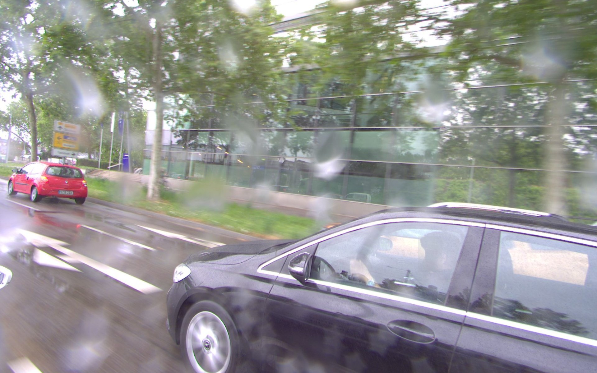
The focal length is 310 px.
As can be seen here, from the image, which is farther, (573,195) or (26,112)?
(26,112)

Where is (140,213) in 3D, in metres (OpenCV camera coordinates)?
(-6.20, 0.70, 11.92)

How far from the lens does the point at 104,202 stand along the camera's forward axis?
13.4 meters

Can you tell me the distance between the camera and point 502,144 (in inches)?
593

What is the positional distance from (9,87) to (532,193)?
3250cm

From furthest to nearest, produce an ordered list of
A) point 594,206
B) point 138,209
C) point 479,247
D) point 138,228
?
point 594,206, point 138,209, point 138,228, point 479,247

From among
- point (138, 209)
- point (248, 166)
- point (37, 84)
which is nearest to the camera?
point (138, 209)

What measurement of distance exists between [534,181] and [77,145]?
89.1 ft

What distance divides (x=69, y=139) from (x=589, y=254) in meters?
25.8

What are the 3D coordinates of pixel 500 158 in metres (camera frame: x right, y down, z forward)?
(9.85, -1.70, 15.06)

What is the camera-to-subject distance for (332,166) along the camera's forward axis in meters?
30.2

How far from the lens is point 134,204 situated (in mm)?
13164

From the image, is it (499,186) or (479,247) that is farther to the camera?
(499,186)

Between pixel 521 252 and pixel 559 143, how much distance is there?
23.6ft

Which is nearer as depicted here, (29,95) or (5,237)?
(5,237)

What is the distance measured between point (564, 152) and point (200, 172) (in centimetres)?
4416

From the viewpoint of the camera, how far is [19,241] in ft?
62.5

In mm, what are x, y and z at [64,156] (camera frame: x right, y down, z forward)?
(-15692, -2464, 20445)

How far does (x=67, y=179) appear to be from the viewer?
11390mm

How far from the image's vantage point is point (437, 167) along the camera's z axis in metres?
16.6

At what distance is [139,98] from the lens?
20315 millimetres

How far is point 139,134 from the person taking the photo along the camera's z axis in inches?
2537

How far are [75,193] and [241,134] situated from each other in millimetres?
24436
